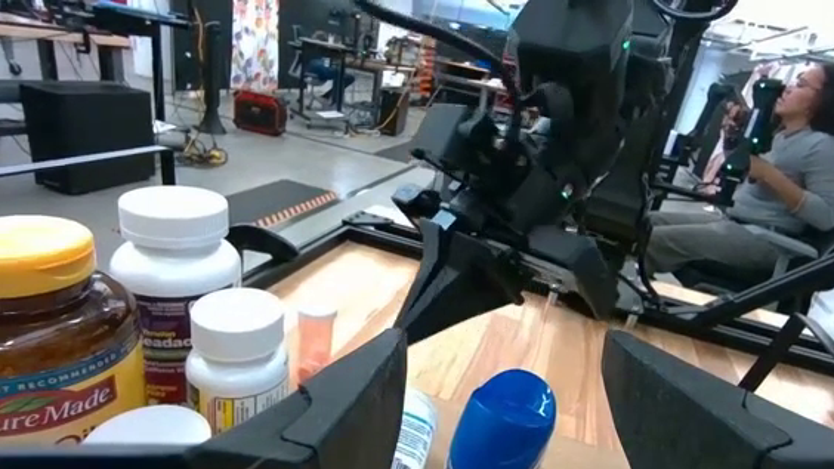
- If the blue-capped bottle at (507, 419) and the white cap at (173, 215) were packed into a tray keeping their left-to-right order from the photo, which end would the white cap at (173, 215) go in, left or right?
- left
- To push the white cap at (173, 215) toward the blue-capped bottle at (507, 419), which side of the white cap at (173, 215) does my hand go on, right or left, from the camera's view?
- left
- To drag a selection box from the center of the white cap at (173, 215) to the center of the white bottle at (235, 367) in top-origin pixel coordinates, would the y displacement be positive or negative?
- positive
